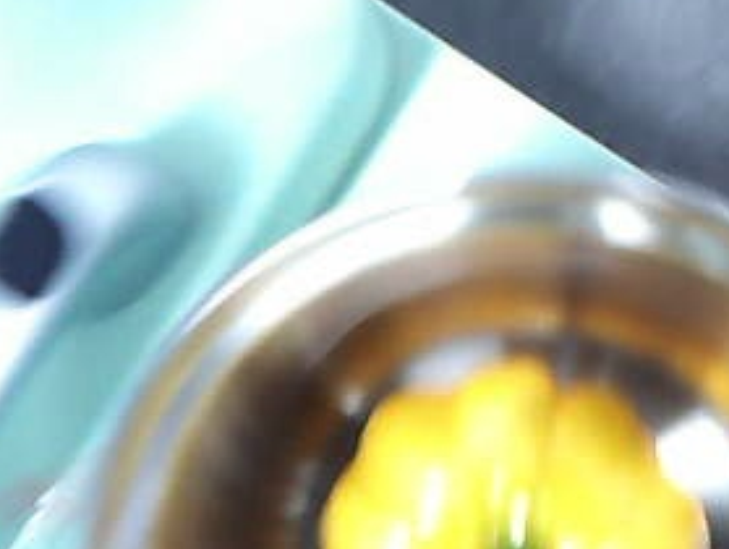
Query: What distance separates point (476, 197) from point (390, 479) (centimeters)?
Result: about 6.6 cm
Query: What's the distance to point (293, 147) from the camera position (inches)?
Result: about 10.1 in
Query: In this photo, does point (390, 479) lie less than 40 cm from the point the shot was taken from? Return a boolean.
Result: true
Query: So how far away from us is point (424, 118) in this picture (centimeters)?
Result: about 26.9 cm
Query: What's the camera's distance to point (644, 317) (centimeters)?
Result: about 22.3 cm
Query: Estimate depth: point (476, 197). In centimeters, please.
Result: about 20.4 cm
